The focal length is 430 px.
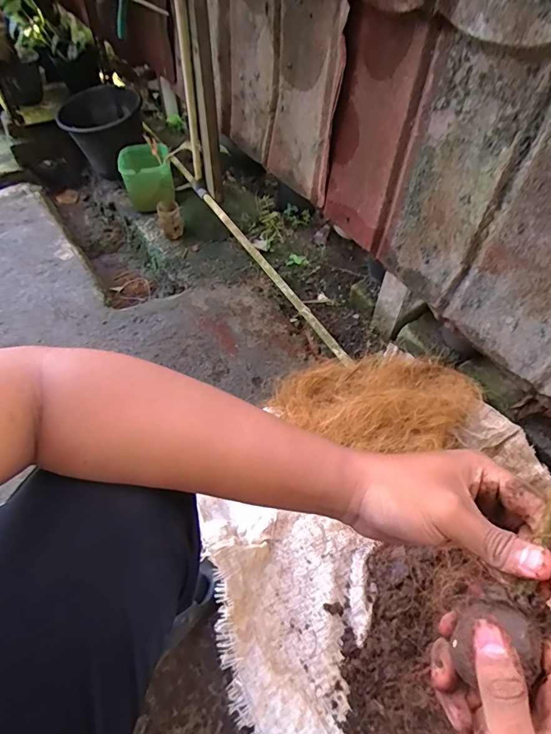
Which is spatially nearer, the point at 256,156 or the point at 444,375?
the point at 444,375

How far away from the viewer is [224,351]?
1.010 m

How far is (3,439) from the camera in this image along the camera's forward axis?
0.938 ft

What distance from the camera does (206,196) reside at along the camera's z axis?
1.224 meters

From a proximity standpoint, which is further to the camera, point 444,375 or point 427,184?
point 444,375

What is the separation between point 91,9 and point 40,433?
1.574 metres

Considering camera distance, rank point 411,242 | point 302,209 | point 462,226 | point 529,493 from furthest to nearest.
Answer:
point 302,209
point 411,242
point 462,226
point 529,493

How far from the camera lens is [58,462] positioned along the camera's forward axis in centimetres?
29.9

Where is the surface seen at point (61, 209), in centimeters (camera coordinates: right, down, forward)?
(-75.2, -55.5, 149.7)

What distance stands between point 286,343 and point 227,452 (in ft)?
2.469

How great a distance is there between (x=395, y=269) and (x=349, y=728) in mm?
744

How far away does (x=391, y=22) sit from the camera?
63.1 cm

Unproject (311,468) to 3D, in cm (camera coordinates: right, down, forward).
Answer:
(2.5, 7.1, 29.7)

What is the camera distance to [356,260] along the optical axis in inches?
47.39

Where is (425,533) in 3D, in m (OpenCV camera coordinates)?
(0.094, 0.105, 0.269)

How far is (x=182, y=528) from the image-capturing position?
1.235ft

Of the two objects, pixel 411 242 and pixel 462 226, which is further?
pixel 411 242

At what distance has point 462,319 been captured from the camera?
717mm

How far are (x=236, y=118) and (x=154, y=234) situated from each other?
41.6 cm

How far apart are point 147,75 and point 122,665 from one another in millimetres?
1865

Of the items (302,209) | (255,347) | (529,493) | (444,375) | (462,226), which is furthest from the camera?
(302,209)

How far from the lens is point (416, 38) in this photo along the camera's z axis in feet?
1.984

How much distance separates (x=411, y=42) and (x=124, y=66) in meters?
1.358
